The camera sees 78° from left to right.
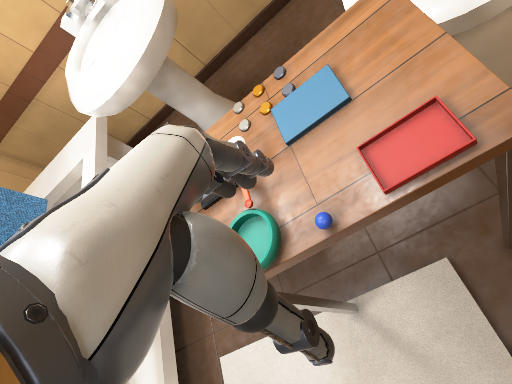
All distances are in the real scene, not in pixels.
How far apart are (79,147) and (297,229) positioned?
5.685 feet

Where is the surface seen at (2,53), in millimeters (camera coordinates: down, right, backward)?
(-826, -1512, -1882)

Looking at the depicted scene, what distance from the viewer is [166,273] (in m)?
0.086

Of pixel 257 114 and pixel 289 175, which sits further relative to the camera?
pixel 257 114

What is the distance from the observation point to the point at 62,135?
8.023 ft

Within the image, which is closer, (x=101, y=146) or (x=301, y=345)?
(x=301, y=345)

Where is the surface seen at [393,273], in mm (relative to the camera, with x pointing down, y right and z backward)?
(300, 507, -1163)

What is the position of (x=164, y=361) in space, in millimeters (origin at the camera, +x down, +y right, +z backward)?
(768, -414, -1429)

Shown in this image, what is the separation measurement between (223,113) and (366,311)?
1.106m

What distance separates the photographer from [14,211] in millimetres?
1428

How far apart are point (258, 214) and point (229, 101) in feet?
4.002

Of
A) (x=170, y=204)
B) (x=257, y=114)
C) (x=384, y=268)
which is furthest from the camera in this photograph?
(x=384, y=268)

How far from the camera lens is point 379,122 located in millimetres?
504

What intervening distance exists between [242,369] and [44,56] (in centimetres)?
212.1

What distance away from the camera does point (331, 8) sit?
71.08 inches

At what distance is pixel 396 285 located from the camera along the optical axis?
44.24 inches

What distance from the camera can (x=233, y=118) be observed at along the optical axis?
0.733m

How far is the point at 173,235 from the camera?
9.5cm

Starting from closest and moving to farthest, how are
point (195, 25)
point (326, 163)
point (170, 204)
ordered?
1. point (170, 204)
2. point (326, 163)
3. point (195, 25)

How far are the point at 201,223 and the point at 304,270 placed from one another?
52.92 inches

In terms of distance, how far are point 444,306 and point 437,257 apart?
163mm

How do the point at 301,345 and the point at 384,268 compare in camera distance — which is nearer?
the point at 301,345

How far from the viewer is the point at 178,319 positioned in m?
1.749
